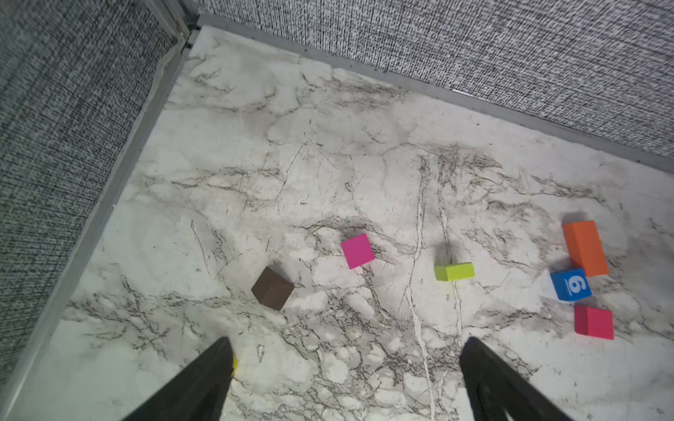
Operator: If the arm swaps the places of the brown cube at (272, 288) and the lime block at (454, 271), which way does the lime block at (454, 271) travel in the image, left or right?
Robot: left
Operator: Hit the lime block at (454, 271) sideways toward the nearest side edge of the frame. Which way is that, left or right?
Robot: right
